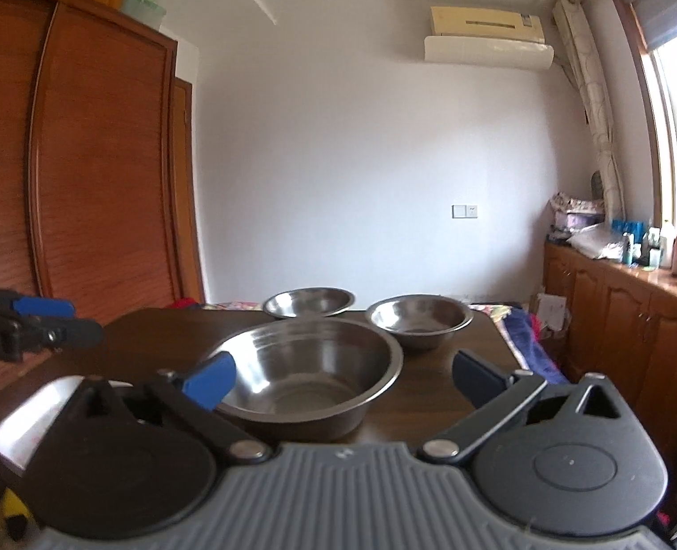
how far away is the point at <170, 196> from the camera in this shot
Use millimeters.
1329 mm

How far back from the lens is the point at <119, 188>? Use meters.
1.026 m

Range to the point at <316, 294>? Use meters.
0.494 m

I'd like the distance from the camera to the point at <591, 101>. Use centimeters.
130.2 cm

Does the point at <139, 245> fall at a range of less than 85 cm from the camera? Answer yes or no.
no

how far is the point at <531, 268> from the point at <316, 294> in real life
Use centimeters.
198.9 cm

